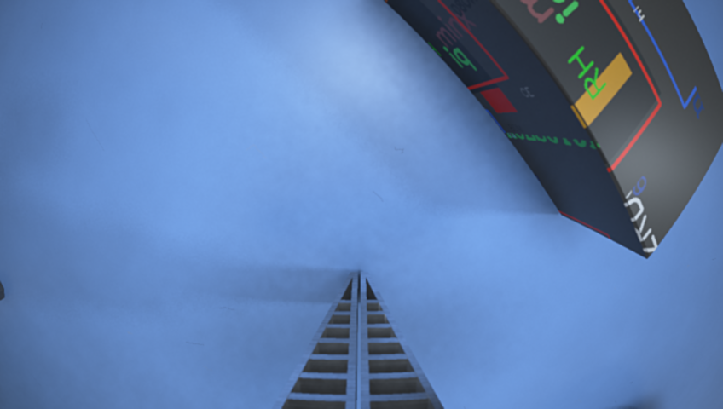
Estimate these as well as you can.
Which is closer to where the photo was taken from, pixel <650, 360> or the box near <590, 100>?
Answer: the box near <590, 100>
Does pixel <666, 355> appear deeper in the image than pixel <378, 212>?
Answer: yes
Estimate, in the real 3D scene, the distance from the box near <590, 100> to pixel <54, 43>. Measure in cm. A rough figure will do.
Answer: 21 cm
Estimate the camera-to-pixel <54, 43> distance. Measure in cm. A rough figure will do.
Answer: 10 cm
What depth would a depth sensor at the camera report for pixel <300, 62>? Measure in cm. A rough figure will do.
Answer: 11 cm
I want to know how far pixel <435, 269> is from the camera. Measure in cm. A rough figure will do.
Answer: 12 cm
